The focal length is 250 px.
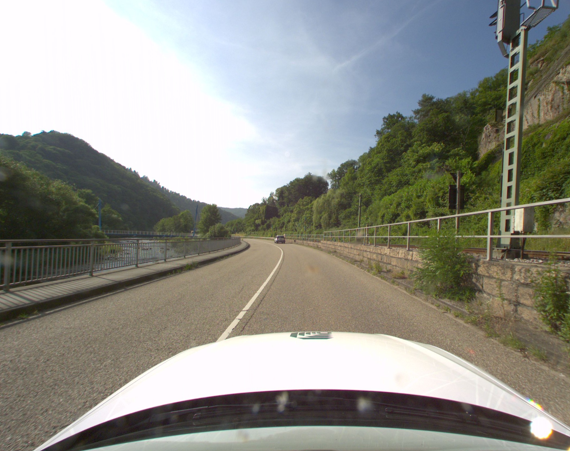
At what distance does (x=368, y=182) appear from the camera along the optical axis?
53.8 m

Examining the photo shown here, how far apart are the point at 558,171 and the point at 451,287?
39.5 feet

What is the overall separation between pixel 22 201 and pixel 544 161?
70030 millimetres

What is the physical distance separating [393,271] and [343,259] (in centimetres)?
765

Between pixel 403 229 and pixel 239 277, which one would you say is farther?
pixel 403 229

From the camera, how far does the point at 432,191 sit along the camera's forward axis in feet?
76.8

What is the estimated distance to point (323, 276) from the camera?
30.6 feet

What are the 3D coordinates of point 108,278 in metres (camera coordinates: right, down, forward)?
(-5.47, 1.66, 8.44)

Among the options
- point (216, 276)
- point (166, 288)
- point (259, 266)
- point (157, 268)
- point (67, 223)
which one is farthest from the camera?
point (67, 223)

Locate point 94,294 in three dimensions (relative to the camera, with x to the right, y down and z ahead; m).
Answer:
(-4.95, 1.79, 7.09)

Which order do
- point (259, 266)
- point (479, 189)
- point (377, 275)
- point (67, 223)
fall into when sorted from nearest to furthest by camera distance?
point (377, 275) < point (259, 266) < point (479, 189) < point (67, 223)

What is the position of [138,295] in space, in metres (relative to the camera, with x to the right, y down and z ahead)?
(-3.76, 1.81, 6.89)

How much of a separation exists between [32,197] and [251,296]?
54.3m

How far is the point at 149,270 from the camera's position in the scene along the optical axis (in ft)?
34.4

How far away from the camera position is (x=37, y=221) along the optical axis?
50.1m

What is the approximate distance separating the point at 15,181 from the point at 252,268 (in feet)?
168

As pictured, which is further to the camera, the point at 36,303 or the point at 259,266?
the point at 259,266

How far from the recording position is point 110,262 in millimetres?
10006

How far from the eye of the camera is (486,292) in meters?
4.58

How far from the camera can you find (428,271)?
6.91m

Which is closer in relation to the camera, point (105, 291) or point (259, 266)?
point (105, 291)

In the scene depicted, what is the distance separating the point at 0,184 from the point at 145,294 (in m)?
53.5

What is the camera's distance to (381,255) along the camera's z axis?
36.5ft
